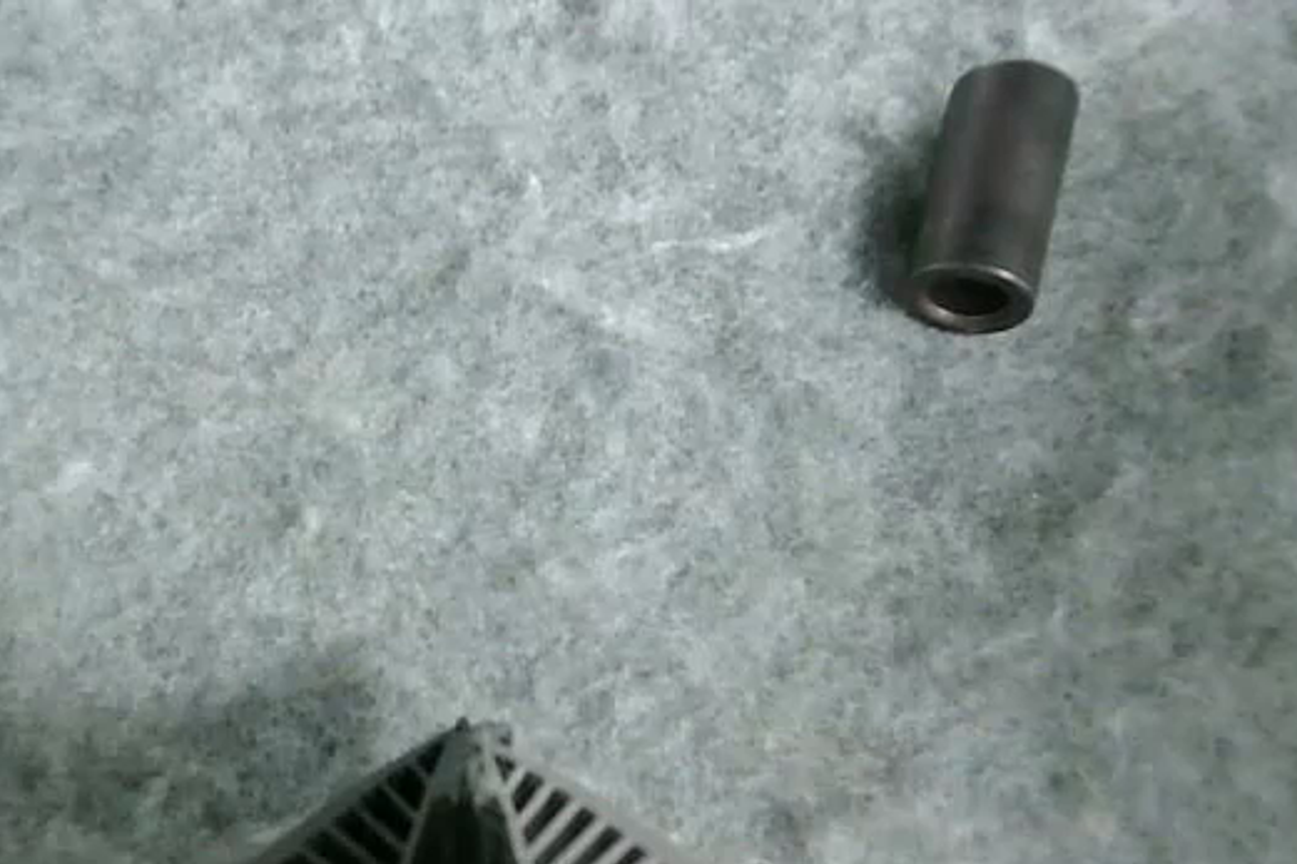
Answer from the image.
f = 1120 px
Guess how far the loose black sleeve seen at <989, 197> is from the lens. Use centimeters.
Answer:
Around 15.1 centimeters.
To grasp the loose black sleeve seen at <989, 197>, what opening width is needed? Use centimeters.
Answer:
About 1.7 centimeters, judging by the image.
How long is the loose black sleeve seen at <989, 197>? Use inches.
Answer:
Around 1.5 inches long.
